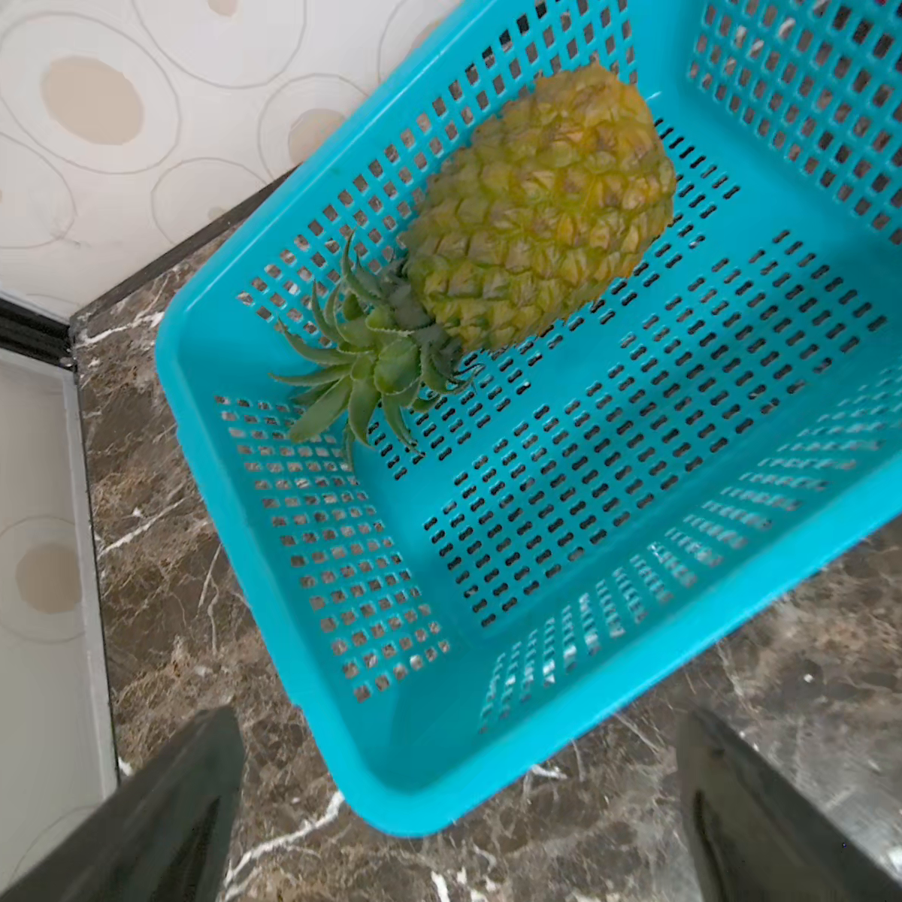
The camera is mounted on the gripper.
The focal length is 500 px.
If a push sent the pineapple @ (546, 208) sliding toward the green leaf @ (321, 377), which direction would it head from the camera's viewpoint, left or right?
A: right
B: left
B
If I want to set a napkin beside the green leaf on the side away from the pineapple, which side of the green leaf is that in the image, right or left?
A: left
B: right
A
